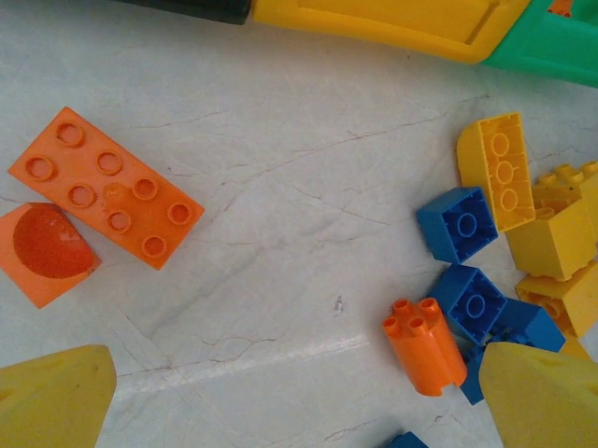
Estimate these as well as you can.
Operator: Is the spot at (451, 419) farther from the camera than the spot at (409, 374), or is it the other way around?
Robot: the spot at (451, 419)
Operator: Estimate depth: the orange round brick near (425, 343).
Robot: 0.183 m
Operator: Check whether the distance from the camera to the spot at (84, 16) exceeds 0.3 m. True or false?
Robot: false
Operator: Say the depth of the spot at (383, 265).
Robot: 0.205 m
